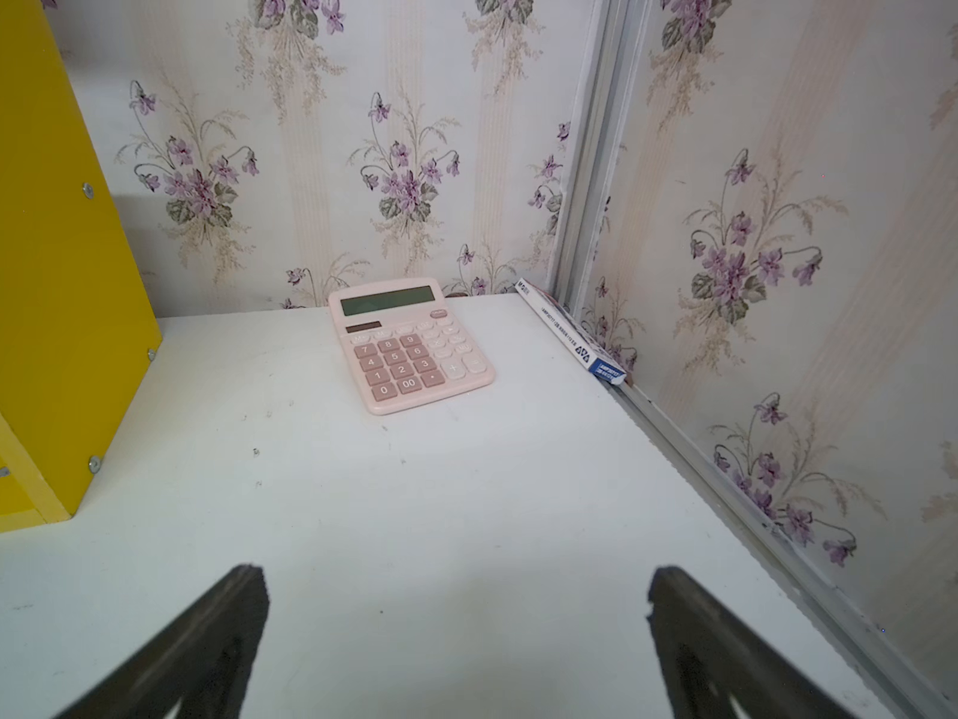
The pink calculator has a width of 4.6 inches.
